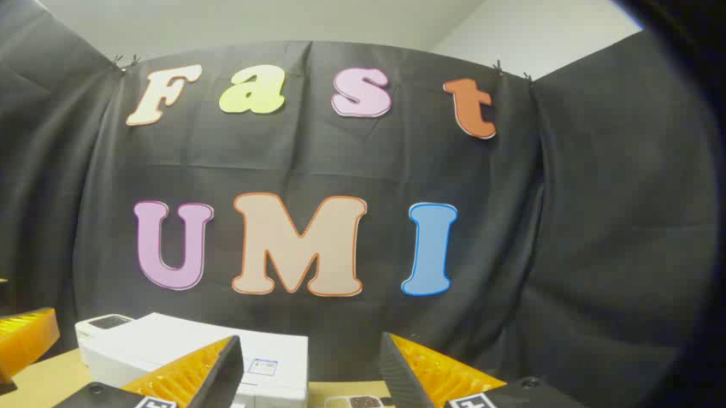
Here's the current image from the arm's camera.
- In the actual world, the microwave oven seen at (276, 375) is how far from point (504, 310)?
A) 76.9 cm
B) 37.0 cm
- A)
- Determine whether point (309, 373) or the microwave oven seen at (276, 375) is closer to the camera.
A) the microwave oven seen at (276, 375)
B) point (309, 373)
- A)
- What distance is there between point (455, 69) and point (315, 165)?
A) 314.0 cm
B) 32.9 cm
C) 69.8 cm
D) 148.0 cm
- C)
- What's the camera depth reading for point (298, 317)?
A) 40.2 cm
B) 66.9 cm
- B)
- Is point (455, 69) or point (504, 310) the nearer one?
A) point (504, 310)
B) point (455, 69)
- A)
